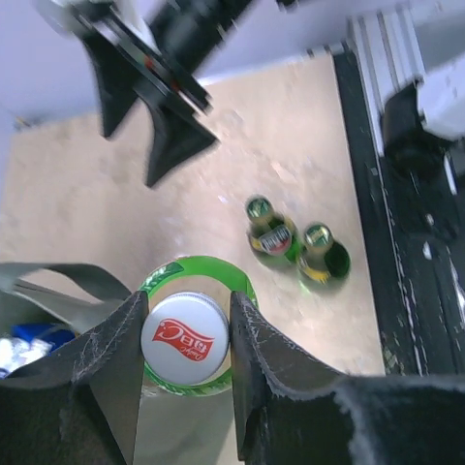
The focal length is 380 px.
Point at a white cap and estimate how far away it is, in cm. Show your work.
Position in the image: (185, 326)
Endpoints: (185, 292), (185, 385)
Size in pixels = 385 - 292 = 93 px
Real size: about 3.1 cm
Depth = focal length * real size / size in pixels = 380 * 3.1 / 93 = 12.7 cm
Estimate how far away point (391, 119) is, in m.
0.446
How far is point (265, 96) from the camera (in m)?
0.667
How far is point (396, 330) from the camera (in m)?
0.501
